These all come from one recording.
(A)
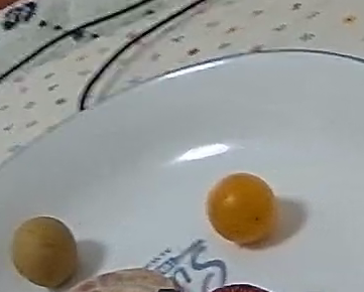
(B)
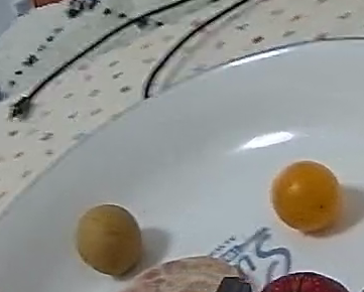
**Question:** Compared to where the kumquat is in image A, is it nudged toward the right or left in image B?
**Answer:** right

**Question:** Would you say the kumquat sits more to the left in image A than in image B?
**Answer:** yes

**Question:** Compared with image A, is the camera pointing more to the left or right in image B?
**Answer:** left

